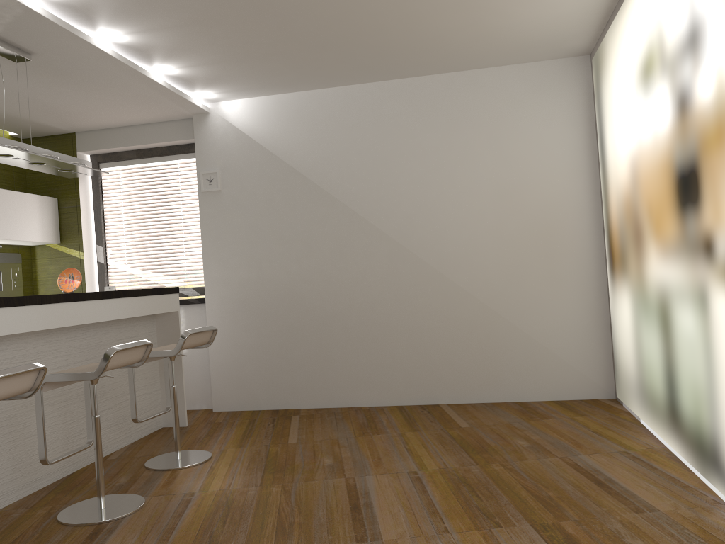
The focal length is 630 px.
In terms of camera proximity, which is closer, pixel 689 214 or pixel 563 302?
pixel 689 214

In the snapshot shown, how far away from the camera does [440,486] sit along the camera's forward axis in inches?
128

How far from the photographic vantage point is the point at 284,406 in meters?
5.49

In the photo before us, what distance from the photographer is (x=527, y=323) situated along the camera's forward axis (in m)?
5.12

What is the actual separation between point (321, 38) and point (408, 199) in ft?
5.09

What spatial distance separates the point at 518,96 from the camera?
202 inches

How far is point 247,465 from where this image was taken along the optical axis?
388cm

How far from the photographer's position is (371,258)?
5.35 m

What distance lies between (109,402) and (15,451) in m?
0.92

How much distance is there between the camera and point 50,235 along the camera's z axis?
5.86 meters

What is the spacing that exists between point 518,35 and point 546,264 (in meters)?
1.78

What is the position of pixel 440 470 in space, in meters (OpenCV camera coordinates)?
(0.43, 1.11, 3.50)

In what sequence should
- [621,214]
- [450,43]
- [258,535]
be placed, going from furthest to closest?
[450,43] > [621,214] > [258,535]

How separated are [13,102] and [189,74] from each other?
1.43 metres

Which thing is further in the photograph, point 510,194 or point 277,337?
point 277,337

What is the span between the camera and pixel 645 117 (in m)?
3.53

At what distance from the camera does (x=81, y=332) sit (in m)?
4.16

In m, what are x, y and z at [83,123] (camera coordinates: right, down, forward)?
(-2.52, -1.34, 5.67)

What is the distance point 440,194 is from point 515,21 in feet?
4.92

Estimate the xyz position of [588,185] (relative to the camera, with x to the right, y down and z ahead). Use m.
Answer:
(1.81, -0.69, 5.03)

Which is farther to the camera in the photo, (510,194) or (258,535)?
(510,194)

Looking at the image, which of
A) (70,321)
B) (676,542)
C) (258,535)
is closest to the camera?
(676,542)

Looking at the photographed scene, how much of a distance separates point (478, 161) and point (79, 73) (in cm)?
308
